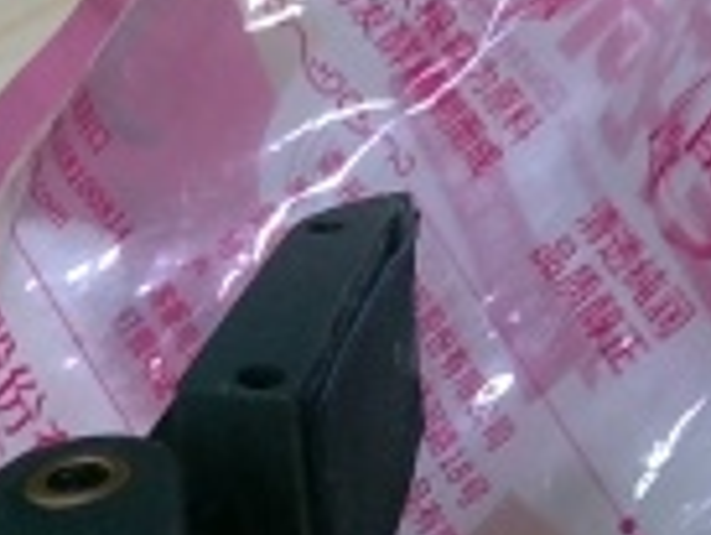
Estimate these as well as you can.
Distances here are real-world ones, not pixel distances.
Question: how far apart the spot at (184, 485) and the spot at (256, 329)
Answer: Around 0.013 meters, point to point.

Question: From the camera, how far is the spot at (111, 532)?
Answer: It's 0.072 meters away.

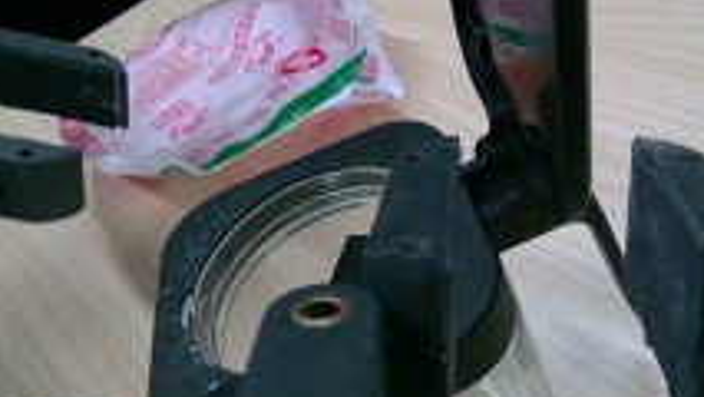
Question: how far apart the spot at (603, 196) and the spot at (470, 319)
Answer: Around 0.142 meters, point to point.

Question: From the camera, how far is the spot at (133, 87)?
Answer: It's 0.357 meters away.

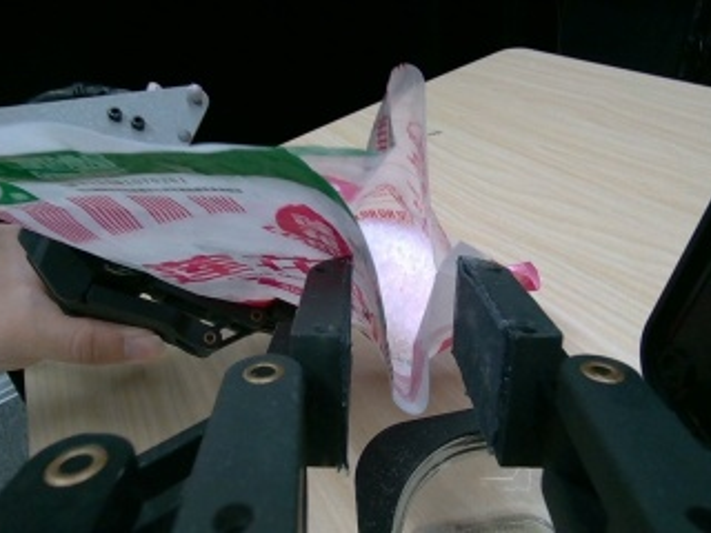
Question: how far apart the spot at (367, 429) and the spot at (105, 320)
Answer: Around 0.130 meters, point to point.

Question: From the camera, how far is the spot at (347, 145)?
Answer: It's 0.476 meters away.

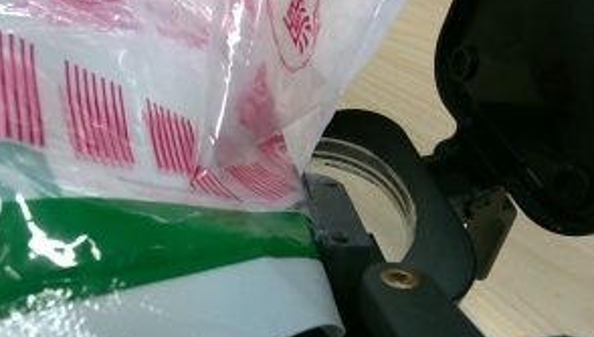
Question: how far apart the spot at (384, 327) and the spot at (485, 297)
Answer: Around 0.150 meters, point to point.

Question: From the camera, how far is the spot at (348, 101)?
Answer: It's 0.284 meters away.

